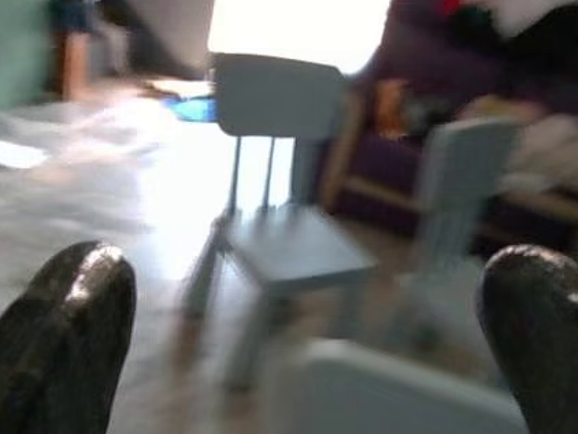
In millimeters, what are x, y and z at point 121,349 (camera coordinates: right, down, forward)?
(-31, 24, 100)

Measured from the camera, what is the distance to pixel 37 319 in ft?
0.234

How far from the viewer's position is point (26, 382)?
0.207 ft

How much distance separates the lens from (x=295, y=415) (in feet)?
1.429

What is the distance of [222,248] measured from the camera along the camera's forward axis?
4.257 feet

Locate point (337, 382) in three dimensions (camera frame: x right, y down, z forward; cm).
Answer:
(3.6, 12.6, 42.0)

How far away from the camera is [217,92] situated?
3.747ft

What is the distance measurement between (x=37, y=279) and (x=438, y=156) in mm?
1026

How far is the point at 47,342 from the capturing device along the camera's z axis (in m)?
0.068

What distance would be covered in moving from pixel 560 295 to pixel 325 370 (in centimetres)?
35.4

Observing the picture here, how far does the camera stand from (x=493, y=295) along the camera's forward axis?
0.100 m

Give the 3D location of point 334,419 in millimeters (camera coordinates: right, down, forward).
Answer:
(35, 157, 428)

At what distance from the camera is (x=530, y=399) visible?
86mm

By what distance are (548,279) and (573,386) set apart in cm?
2.0

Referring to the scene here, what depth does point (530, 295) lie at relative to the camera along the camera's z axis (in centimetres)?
8.9
